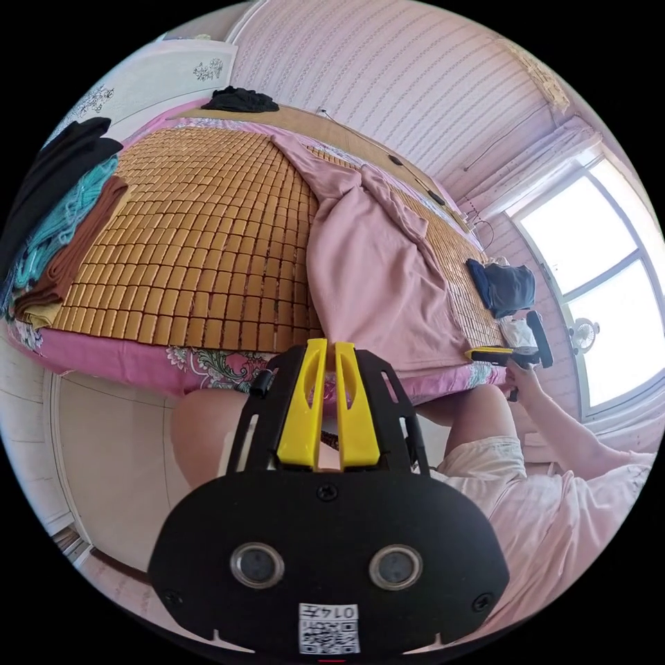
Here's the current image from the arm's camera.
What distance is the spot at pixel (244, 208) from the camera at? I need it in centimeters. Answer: 29.4 centimeters
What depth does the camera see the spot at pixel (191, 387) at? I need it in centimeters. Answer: 20.4 centimeters
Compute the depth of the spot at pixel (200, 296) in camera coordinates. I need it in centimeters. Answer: 22.0 centimeters
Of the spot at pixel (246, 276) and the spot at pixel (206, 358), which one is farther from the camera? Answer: The spot at pixel (246, 276)
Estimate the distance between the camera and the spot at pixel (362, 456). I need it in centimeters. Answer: 6.0 centimeters
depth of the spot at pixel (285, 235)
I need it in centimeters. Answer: 31.6 centimeters
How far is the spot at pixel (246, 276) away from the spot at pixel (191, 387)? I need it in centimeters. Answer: 17.4 centimeters
